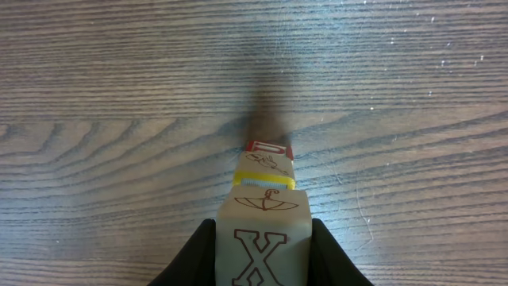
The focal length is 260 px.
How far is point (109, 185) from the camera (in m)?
0.199
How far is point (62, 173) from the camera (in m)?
0.200
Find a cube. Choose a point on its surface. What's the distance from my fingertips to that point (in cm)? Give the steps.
Where the fingertips would meet: pixel (252, 234), depth ≈ 9.5 cm
Cube: pixel (263, 226), depth ≈ 8.0 cm
Ahead = object depth - fingertip depth = 8.0 - 9.5 = -1.5 cm
Right of the fingertips ≈ 0.4 cm
Down from the fingertips ≈ -0.8 cm
Total distance = sqrt(ahead^2 + right^2 + down^2) = sqrt((-1.5)^2 + 0.4^2 + (-0.8)^2) = 1.7 cm
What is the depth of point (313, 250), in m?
0.078
